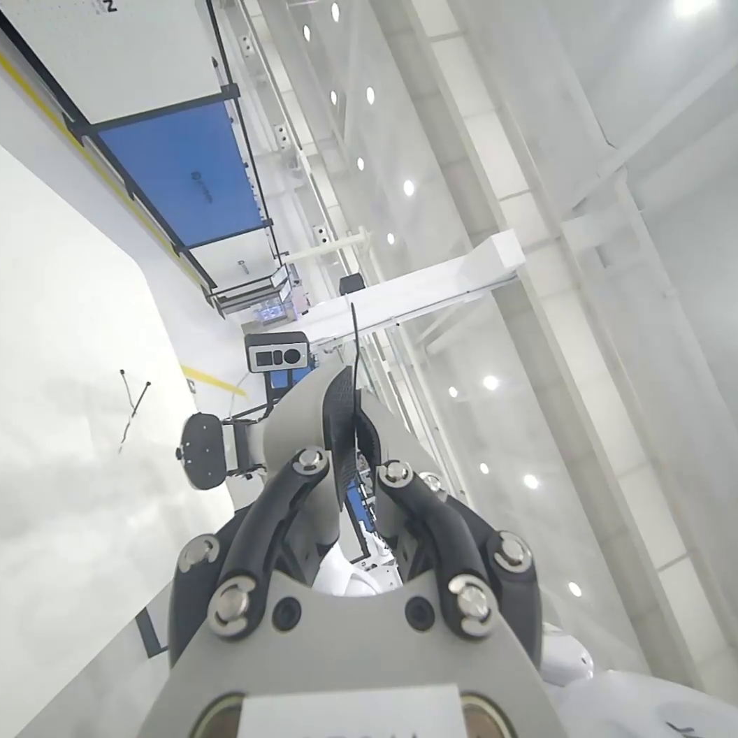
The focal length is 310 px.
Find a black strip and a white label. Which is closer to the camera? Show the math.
Black strip: at (229, 91), depth ≈ 155.7 cm
White label: at (418, 711), depth ≈ 4.7 cm
Depths: 4.7 < 155.7
Answer: white label
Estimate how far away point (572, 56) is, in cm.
239.7
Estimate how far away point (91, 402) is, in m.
0.377
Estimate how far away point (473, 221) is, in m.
3.458
